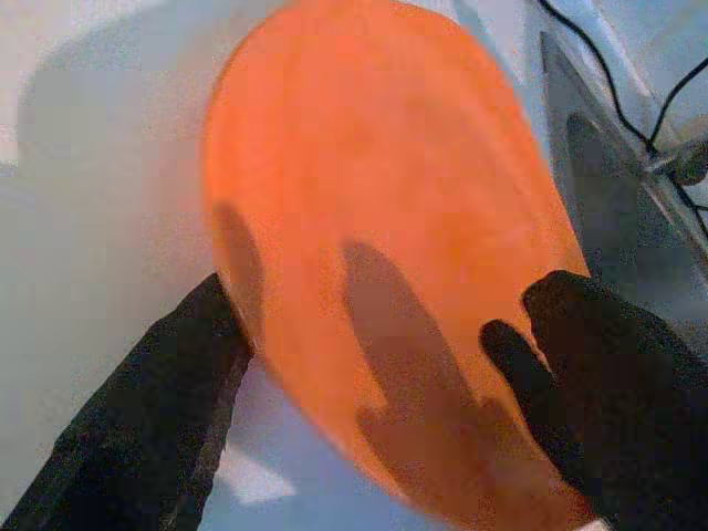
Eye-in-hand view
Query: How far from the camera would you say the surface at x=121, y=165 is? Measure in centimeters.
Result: Roughly 11.3 centimeters
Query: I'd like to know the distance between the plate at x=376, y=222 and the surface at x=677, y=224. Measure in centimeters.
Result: Roughly 59.9 centimeters
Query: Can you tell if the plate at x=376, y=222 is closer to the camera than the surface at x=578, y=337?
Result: No
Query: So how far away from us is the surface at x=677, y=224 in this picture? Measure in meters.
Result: Roughly 0.583 meters
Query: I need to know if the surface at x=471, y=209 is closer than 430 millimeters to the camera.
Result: Yes
